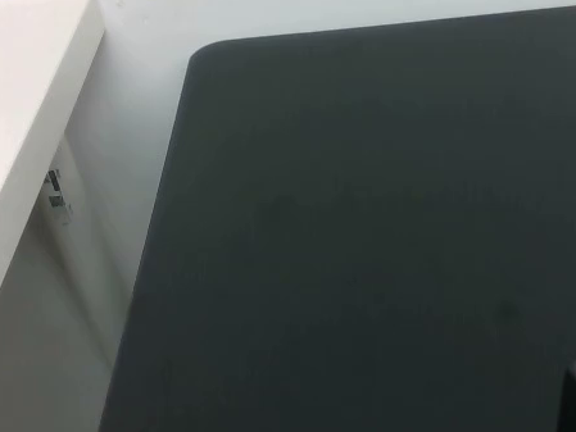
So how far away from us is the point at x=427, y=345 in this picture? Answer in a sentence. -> Its depth is about 0.418 m.
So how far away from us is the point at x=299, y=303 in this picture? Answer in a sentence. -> Its depth is about 0.455 m.
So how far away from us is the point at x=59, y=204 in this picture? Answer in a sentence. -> Its depth is about 0.805 m.
